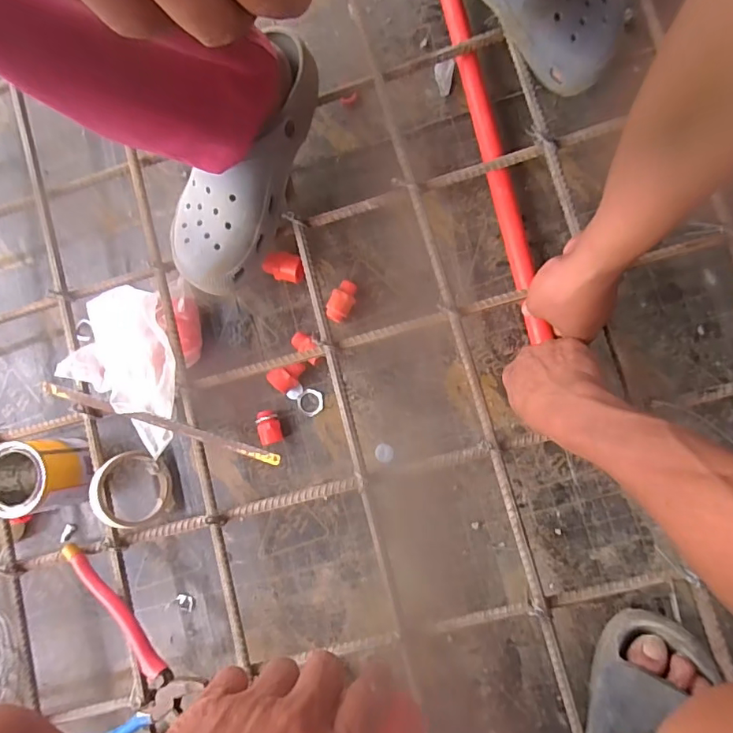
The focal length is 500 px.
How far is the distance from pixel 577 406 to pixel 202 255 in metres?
0.404

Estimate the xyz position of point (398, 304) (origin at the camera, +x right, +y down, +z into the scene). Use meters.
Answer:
(0.039, -0.076, 0.612)

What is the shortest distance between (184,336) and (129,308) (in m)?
0.068

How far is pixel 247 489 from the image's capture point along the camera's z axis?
620mm

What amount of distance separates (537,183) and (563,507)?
381 mm

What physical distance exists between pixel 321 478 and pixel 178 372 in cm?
21.0

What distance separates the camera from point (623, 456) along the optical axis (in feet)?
1.181

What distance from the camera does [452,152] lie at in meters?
0.617

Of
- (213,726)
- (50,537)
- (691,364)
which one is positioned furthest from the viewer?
(50,537)

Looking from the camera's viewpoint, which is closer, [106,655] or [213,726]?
[213,726]

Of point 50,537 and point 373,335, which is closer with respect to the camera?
point 373,335

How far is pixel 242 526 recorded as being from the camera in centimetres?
62.3

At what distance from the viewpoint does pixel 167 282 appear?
1.991 feet

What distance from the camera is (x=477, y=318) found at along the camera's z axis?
595mm

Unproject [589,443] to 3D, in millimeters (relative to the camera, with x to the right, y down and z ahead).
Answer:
(173, 60, 390)

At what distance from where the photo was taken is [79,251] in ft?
2.299

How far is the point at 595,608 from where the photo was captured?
54.9 cm

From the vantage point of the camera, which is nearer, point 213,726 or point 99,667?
point 213,726

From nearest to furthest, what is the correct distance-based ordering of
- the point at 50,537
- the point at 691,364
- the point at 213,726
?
1. the point at 213,726
2. the point at 691,364
3. the point at 50,537

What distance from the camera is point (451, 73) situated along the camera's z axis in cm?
61.4

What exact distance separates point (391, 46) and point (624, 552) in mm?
670

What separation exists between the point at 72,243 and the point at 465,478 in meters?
0.618

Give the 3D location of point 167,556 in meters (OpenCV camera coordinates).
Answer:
(-0.253, 0.241, 0.637)
